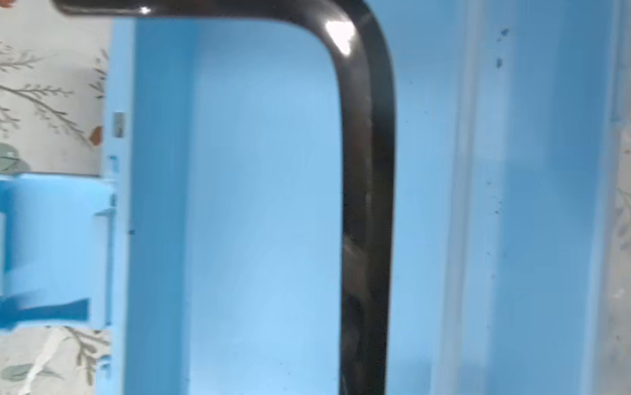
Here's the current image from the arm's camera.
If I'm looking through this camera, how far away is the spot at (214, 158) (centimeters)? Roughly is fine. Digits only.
22
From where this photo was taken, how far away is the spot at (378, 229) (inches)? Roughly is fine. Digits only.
3
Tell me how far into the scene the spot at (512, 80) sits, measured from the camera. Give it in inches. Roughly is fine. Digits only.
9
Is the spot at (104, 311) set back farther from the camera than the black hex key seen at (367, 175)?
Yes
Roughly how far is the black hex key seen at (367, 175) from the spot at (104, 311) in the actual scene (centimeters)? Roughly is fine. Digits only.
12
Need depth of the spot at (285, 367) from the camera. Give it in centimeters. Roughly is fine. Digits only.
23
